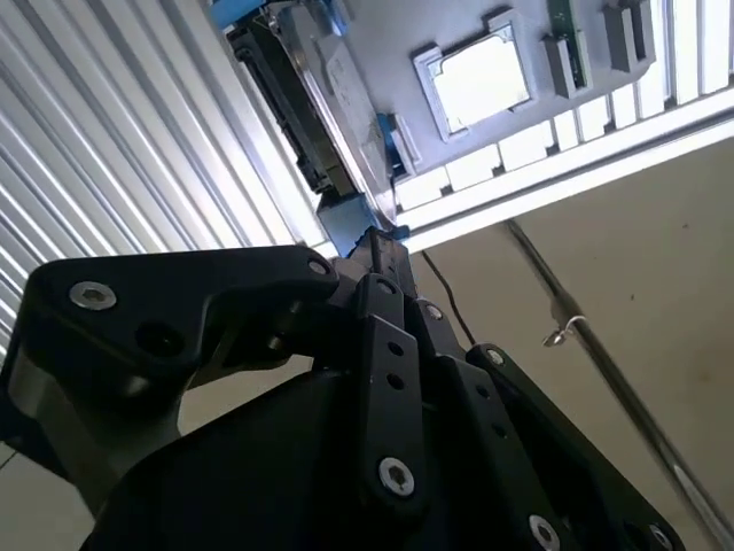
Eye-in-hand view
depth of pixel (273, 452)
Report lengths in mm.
The depth is 69 mm.
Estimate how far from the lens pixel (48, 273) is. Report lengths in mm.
71 mm or so.
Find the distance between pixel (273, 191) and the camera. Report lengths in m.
Somewhere near 0.336 m.
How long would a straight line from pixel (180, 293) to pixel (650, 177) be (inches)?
Estimated: 53.3 in.
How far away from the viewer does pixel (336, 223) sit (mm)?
174 mm.
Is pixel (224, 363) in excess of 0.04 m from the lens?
yes
